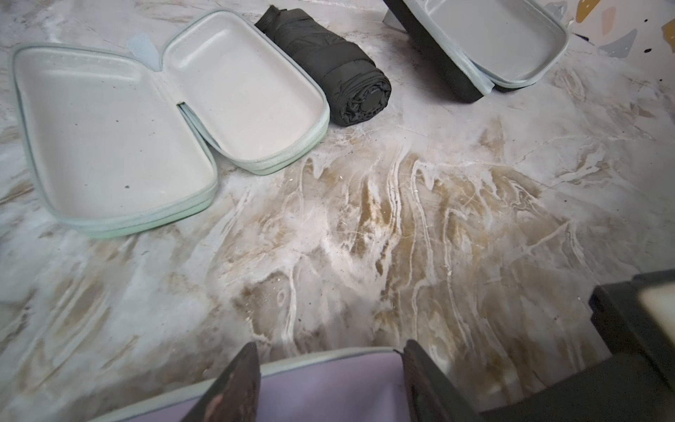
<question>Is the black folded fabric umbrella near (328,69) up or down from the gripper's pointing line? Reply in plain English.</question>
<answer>For pointing at the black folded fabric umbrella near (328,69), the required vertical shift in gripper coordinates is up.</answer>
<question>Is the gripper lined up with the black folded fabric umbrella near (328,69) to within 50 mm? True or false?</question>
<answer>false</answer>
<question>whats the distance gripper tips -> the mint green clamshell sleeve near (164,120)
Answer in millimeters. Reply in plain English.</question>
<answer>The straight-line distance between the gripper tips and the mint green clamshell sleeve near (164,120) is 205 mm.</answer>
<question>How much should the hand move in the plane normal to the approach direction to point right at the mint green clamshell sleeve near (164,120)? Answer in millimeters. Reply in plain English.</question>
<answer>In the gripper frame, pointing the fingers straight at the mint green clamshell sleeve near (164,120) calls for a shift of 134 mm to the left and 69 mm up.</answer>
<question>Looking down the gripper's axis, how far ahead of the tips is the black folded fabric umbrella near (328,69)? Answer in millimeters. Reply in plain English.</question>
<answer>The axial distance from the jaws to the black folded fabric umbrella near (328,69) is 165 mm.</answer>
